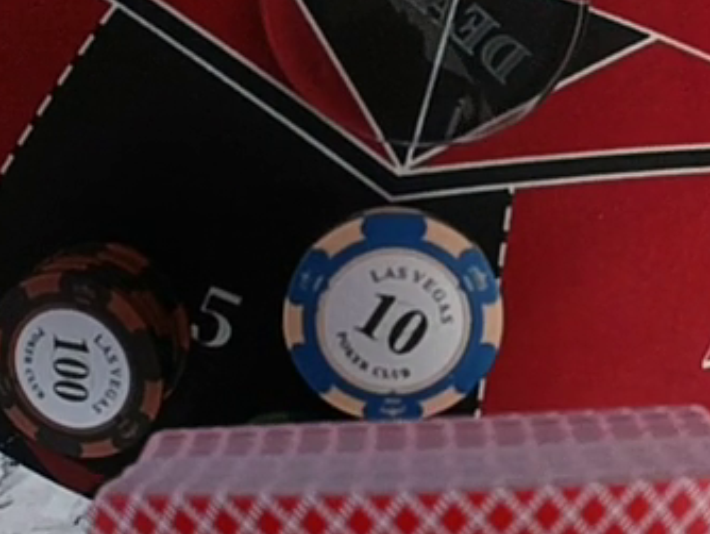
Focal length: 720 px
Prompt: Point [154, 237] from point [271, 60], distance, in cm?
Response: about 4.3 cm

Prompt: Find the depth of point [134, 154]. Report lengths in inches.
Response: about 5.6 in

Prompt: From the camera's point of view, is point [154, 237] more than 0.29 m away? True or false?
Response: false

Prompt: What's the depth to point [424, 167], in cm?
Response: about 14.1 cm

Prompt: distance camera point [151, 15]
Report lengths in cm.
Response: about 13.4 cm

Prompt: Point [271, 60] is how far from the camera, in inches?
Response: about 5.4 in

